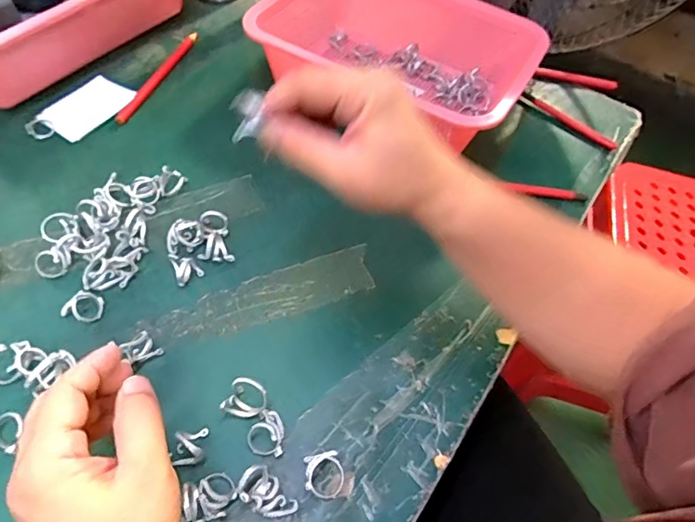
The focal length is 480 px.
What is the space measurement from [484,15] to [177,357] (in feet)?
1.483

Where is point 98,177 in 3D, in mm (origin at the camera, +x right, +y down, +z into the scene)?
(-222, -74, 428)

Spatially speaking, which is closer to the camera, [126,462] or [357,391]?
[126,462]

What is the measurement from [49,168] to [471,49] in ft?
1.454

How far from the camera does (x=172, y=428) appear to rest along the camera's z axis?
1.019 feet

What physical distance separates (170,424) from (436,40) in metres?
0.477

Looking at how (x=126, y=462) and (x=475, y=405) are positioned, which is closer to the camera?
(x=126, y=462)

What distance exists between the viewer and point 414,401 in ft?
1.108

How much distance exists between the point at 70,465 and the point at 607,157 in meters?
0.521

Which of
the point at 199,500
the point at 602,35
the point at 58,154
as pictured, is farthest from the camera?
the point at 602,35

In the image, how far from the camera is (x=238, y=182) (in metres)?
0.435

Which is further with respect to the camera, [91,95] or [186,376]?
[91,95]

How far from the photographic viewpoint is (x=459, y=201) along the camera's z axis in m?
0.273

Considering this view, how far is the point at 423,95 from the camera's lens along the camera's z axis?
1.726ft

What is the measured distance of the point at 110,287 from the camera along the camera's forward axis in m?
0.367

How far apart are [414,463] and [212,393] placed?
0.471 ft

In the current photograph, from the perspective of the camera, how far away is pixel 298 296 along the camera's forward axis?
0.380 metres

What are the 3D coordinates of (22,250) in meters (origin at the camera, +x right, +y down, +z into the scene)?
(-0.259, -0.008, 0.384)

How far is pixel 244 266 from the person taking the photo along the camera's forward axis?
0.393 meters

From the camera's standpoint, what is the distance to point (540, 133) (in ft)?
1.680

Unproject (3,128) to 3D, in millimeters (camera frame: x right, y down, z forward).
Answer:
(-325, -125, 456)

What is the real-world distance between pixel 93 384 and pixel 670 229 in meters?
0.886

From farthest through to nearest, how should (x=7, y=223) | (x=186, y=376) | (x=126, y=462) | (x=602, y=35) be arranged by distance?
1. (x=602, y=35)
2. (x=7, y=223)
3. (x=186, y=376)
4. (x=126, y=462)
